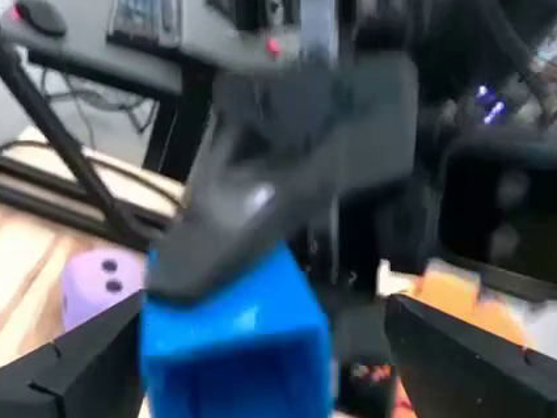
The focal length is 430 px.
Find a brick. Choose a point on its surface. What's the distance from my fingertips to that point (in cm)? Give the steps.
Where the fingertips would meet: at (274, 309), depth ≈ 10.9 cm
Brick: at (233, 341), depth ≈ 7.5 cm
Ahead = object depth - fingertip depth = 7.5 - 10.9 = -3.4 cm
Right of the fingertips ≈ -1.0 cm
Down from the fingertips ≈ 0.0 cm
Total distance = √(ahead² + right² + down²) = √((-3.4)² + (-1.0)² + 0.0²) = 3.5 cm
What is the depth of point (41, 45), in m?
0.760
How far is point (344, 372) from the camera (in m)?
0.185
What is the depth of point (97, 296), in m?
0.424
